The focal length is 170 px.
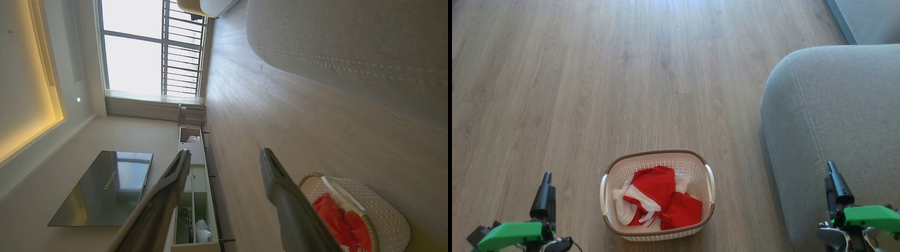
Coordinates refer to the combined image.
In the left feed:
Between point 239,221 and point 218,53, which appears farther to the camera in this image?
point 218,53

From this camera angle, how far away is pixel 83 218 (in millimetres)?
1483

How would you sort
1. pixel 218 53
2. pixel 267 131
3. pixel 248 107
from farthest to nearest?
pixel 218 53 → pixel 248 107 → pixel 267 131

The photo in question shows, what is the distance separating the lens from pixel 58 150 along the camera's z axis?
7.549ft

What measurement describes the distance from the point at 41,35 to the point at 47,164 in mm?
1650

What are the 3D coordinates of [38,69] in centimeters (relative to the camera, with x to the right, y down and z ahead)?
(-248.4, -75.1, 219.0)

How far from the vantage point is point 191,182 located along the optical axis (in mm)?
1785

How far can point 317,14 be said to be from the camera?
6.31 inches

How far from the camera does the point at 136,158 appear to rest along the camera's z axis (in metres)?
2.271

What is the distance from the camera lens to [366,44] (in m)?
0.121

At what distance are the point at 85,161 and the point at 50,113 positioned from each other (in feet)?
3.388

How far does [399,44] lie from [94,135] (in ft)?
11.191

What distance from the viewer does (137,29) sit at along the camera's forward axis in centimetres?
294.2

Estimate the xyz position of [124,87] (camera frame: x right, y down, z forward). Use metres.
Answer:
(-1.912, -0.735, 3.305)

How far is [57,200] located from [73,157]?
72.5 cm

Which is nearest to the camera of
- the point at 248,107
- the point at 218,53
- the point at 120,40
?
the point at 248,107

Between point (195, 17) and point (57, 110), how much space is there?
8.476 ft

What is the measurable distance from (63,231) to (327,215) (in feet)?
6.705

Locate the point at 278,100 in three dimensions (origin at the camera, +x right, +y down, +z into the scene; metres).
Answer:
(0.276, -0.125, 0.883)

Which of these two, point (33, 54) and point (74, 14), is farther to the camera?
point (74, 14)

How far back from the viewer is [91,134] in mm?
2747

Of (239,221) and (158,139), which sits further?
(158,139)

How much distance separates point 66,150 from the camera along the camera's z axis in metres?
2.354
